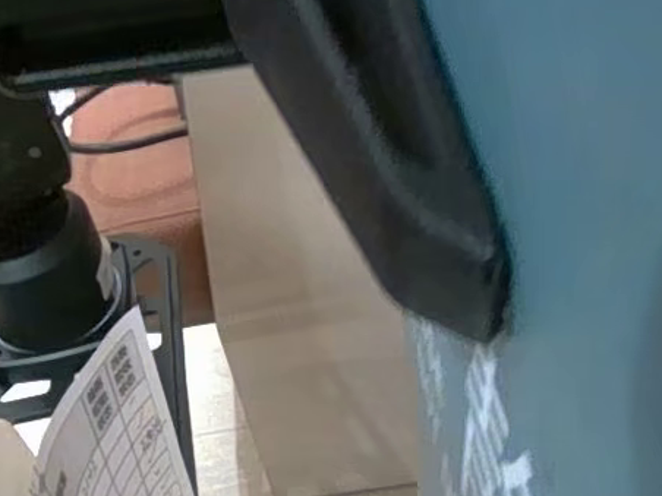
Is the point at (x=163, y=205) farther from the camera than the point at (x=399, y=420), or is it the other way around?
the point at (x=399, y=420)
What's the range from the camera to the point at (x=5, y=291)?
531 mm
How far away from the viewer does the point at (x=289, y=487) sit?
1101 mm
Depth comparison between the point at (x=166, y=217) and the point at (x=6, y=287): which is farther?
the point at (x=166, y=217)
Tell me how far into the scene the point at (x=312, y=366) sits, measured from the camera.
963 mm
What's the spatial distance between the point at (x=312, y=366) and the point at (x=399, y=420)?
133 mm
